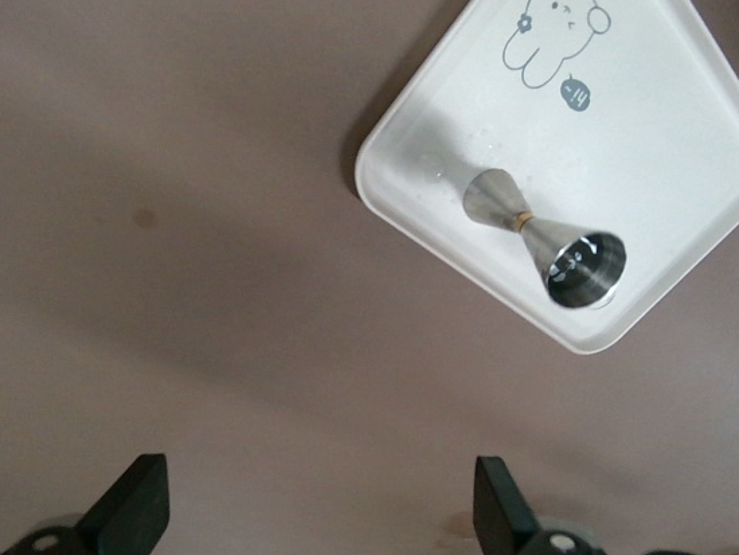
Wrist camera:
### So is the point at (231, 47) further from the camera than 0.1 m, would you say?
yes

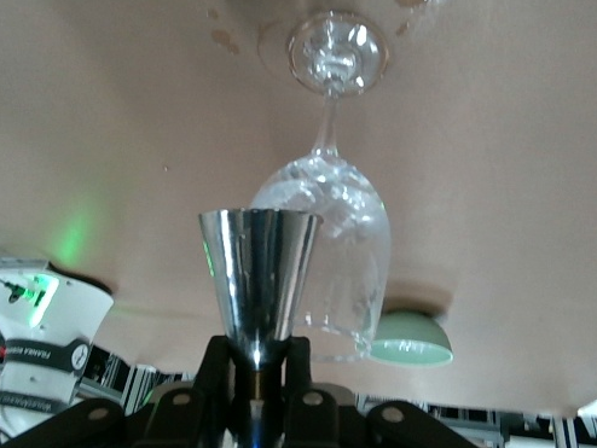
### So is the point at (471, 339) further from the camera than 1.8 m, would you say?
no

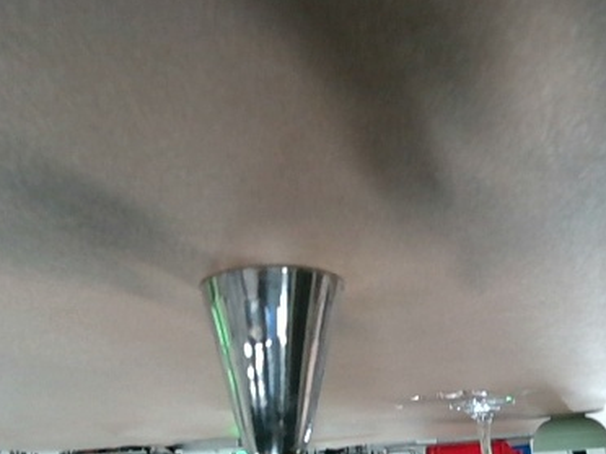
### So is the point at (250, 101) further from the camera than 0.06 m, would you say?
yes

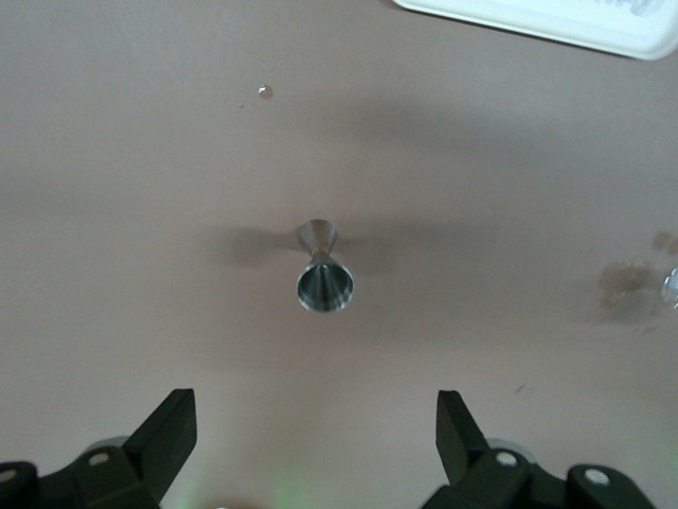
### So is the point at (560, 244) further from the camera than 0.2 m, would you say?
yes

